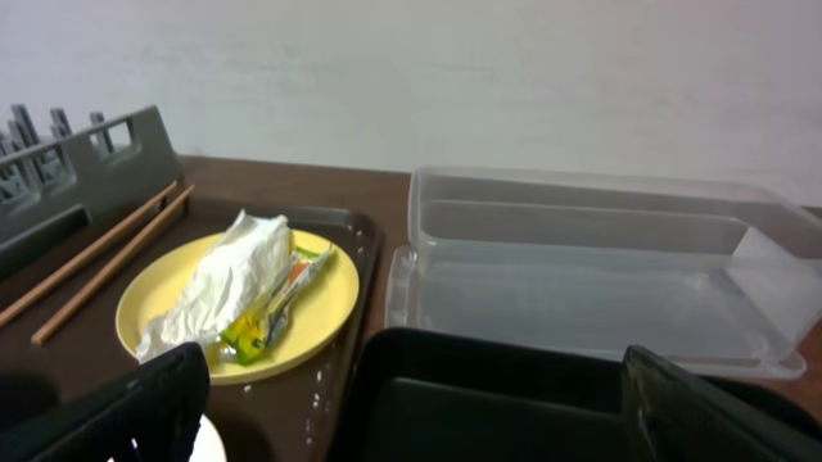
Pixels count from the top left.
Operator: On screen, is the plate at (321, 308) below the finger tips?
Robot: no
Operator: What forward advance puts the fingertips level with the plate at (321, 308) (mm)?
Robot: about 216 mm
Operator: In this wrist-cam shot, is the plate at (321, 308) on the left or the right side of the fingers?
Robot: left
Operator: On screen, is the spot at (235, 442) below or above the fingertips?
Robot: below
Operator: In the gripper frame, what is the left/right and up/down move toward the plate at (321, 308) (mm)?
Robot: left by 73 mm / down by 133 mm
